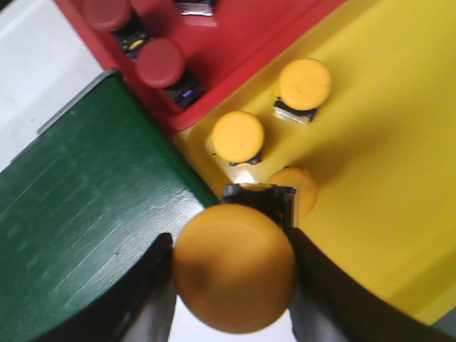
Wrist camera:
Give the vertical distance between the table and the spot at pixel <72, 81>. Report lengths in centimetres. 0.0 cm
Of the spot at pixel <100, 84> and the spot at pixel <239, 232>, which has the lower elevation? the spot at pixel <100, 84>
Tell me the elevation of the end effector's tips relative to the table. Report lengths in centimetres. 21.1 cm
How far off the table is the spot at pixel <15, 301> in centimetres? 7.1 cm
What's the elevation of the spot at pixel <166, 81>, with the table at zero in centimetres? 7.7 cm
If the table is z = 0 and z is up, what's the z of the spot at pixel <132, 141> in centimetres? 6.9 cm
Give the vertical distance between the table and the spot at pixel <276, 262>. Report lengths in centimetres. 23.0 cm
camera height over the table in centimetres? 32.8 cm
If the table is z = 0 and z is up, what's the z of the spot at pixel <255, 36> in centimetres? 0.0 cm
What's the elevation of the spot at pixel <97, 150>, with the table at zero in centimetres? 7.0 cm
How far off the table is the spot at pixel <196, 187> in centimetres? 6.5 cm
